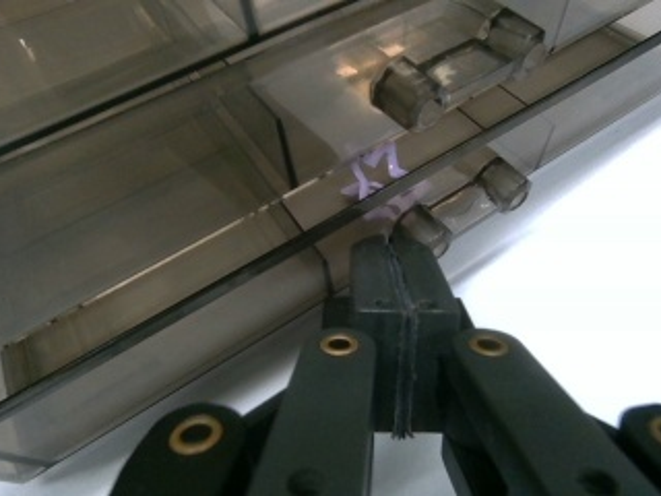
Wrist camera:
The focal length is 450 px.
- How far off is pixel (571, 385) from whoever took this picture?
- ~4.1 in.
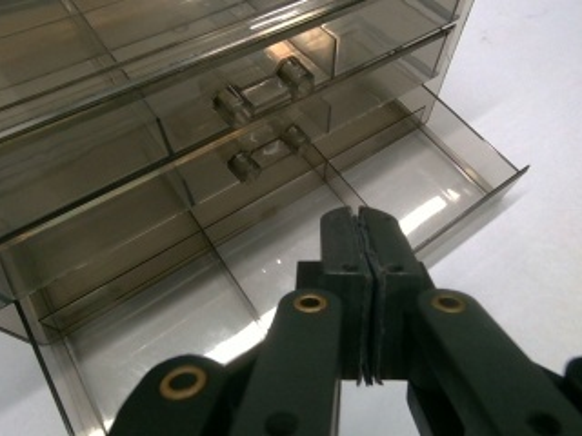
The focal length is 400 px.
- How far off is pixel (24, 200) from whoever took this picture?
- ~4.7 in.
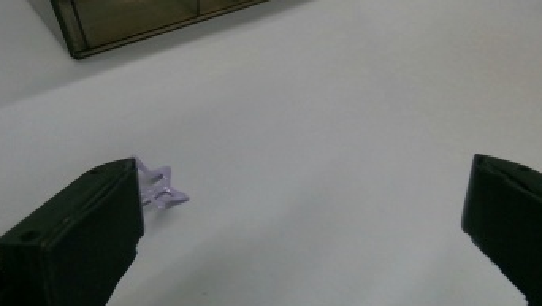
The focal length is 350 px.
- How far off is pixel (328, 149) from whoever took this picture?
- ~7.0 in.
